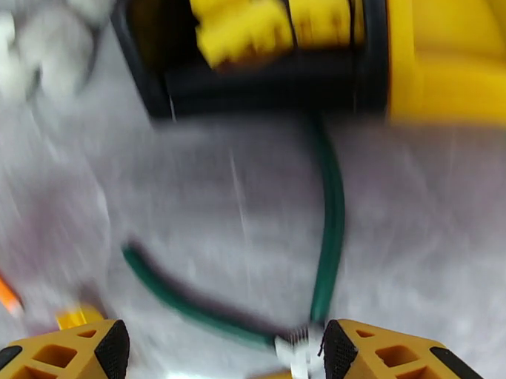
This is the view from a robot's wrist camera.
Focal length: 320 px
Quick question: does the black bin at pixel [258, 86] need to move left to line up with the motionless gripper? True or false?
Answer: true
Tell me if the fingertips are on the left or right side of the green-handled pliers at pixel [330, 230] as seen in the image.
Answer: left
Which direction on screen, down or up, brings the green-handled pliers at pixel [330, 230] to the black bin at pixel [258, 86]?
Answer: up
Does forward motion of 13 cm put the gripper's fingertips on the near side of the point level with the black bin at pixel [258, 86]? True or false?
Answer: false
